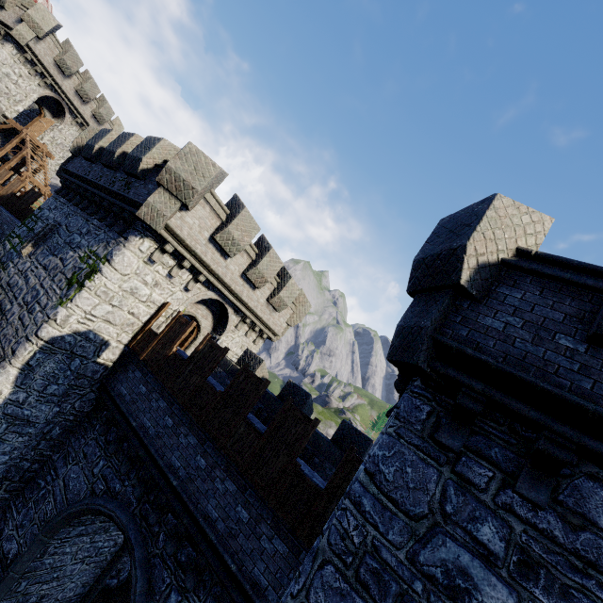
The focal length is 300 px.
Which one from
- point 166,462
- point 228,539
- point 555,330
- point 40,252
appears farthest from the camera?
point 40,252

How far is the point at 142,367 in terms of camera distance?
11133 millimetres

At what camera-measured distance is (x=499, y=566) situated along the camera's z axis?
3.60 meters

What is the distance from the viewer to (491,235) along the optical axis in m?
4.89

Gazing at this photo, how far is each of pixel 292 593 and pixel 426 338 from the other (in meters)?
4.10

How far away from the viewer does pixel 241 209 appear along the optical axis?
12.2 m

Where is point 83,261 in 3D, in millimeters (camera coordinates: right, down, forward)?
(-7941, -1458, 10977)

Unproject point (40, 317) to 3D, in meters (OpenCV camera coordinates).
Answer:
(-8.67, 0.55, 10.04)

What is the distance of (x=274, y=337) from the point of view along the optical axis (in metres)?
18.2

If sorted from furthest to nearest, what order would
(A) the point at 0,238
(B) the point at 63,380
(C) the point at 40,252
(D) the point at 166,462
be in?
(A) the point at 0,238 → (C) the point at 40,252 → (B) the point at 63,380 → (D) the point at 166,462

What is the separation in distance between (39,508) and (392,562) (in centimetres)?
1240

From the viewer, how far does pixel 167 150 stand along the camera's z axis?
38.8ft

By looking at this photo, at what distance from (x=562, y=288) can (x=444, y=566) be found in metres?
4.11

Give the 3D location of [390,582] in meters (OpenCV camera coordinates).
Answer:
(1.14, 3.60, 3.86)

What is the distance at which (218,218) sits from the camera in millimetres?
12023

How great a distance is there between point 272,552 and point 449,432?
17.5ft

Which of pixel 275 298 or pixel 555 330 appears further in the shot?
pixel 275 298

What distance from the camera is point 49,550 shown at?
9.95 m

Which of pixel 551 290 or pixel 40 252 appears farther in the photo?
pixel 40 252

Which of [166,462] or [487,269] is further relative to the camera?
[166,462]

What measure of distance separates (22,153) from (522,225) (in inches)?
1279

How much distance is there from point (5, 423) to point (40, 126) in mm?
30641

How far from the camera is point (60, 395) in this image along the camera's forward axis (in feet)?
34.6
